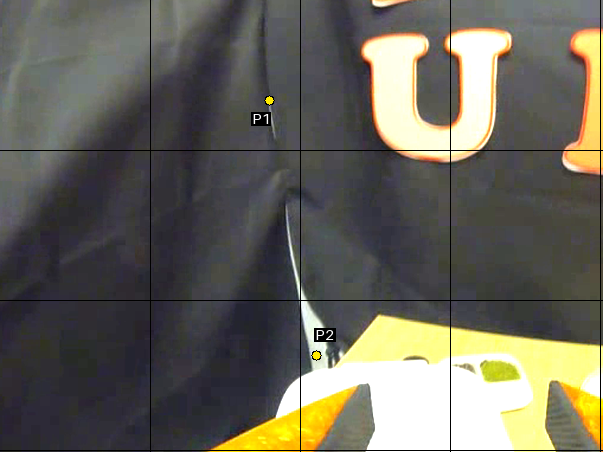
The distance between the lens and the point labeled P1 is ninety-five centimetres.
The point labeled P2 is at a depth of one hundred twenty-one centimetres.
